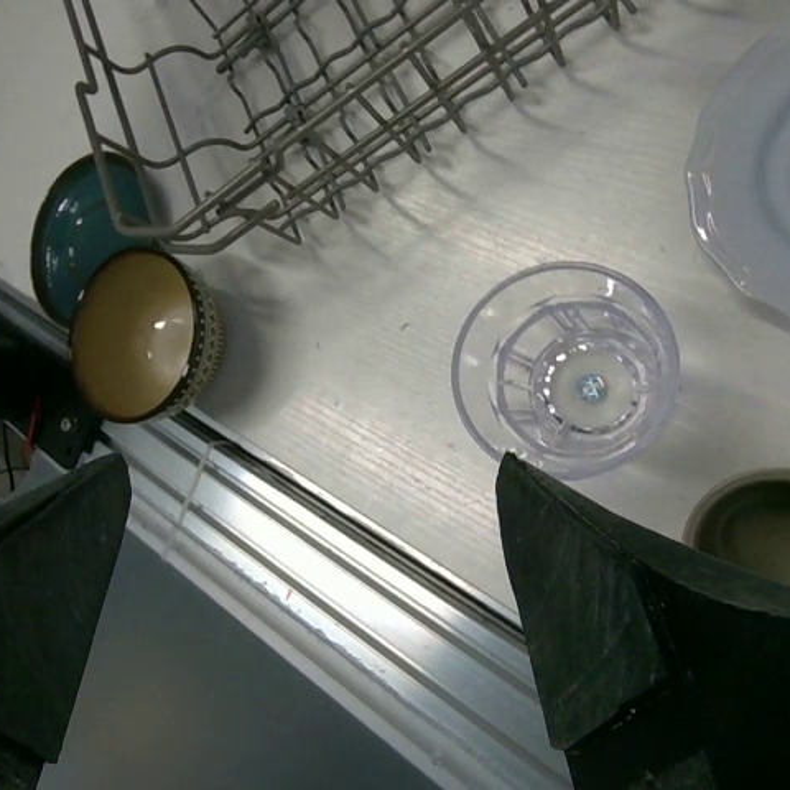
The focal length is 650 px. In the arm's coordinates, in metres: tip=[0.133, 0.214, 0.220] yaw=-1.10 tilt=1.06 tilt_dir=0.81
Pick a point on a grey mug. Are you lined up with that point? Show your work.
Grey mug: pixel (779, 527)
Where the gripper would land if it went straight down: (537, 461)
Offset right in the image: about 0.102 m
Offset up in the image: about -0.026 m
Image right, in the arm's axes = (cos(yaw), sin(yaw)) = (cos(-1.10), sin(-1.10)) = (0.454, -0.891)
Image up, in the arm's axes = (-sin(yaw), cos(yaw)) = (0.891, 0.454)
Move = offset right * image right + offset up * image up = 0.102 * (0.454, -0.891) + (-0.026) * (0.891, 0.454) = (0.023, -0.103) m
Goal = tip + move = (0.133, 0.214) + (0.023, -0.103) = (0.156, 0.111) m
Length of the move = sqrt(0.023^2 + (-0.103)^2) = 0.106 m
Lined up (within 0.02 m)? 0.106 >= 0.02, so no
